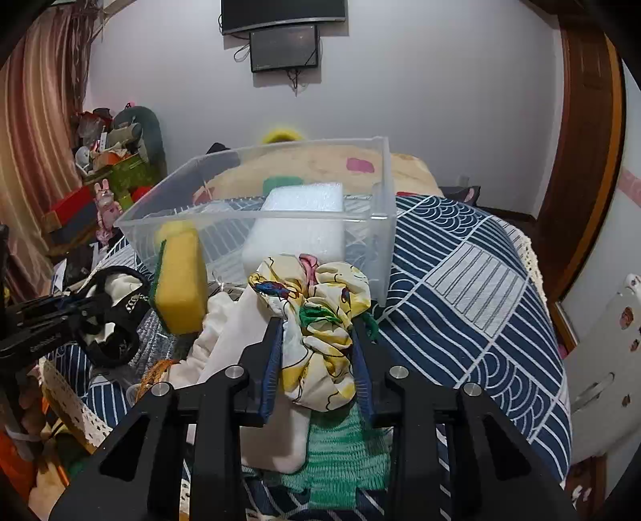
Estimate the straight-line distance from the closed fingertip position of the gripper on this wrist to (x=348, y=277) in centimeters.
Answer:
3.6

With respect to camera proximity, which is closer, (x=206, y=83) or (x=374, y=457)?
(x=374, y=457)

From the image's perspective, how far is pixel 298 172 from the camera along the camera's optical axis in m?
0.280

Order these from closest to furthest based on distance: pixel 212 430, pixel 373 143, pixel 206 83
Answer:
pixel 212 430 → pixel 373 143 → pixel 206 83

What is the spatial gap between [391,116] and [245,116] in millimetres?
918

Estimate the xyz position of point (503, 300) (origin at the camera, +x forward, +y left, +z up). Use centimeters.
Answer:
(15.1, -14.9, -2.7)

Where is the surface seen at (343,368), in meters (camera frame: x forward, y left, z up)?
(0.105, -0.014, -0.046)

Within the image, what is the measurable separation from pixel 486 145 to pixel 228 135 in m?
1.791

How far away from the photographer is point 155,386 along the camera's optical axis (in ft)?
0.209

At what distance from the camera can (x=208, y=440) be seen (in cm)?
4.8

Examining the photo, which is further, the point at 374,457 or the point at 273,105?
the point at 273,105

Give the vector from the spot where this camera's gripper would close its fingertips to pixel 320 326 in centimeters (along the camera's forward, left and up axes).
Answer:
(-1.6, -0.2, 0.9)

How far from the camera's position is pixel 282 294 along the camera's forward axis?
0.124 metres

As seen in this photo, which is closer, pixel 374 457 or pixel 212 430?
pixel 212 430

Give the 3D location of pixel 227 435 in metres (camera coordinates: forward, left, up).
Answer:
(0.051, 0.022, -0.044)

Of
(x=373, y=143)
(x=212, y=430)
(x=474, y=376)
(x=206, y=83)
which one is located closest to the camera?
(x=212, y=430)

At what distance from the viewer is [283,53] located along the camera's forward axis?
3.324 feet

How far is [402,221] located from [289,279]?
157mm

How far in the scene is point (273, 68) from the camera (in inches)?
42.58

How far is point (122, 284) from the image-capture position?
7.69 inches

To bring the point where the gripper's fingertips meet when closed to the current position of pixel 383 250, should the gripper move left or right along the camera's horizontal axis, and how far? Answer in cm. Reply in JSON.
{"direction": "right", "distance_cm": 4.0}

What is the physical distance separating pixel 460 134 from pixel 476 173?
1.090 feet

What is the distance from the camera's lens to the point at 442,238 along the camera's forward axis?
21.4 cm

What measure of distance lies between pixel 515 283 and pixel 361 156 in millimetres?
200

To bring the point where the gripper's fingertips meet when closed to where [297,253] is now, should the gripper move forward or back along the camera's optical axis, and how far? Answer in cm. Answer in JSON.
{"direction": "forward", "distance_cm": 2.8}

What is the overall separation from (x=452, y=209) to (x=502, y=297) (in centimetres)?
13.0

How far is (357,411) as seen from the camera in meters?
0.102
